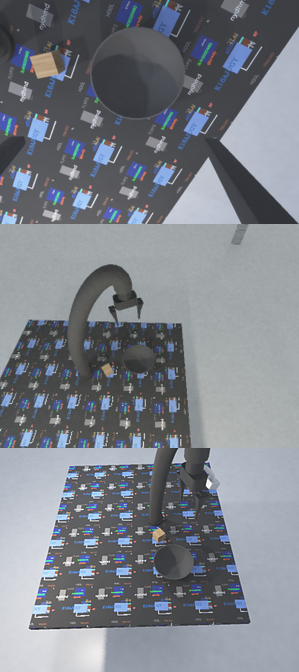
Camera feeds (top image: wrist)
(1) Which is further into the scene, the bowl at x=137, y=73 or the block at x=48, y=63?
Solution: The bowl, by depth.
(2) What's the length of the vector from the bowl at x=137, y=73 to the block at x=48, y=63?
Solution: Best guess: 18.9 centimeters.
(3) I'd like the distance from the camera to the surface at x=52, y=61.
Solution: Roughly 38.6 centimeters from the viewpoint.
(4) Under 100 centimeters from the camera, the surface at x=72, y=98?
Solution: Yes
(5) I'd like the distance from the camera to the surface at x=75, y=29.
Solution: The surface at x=75, y=29 sits about 40.6 centimeters away.
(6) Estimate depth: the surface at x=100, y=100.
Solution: Somewhere near 41.0 centimeters.
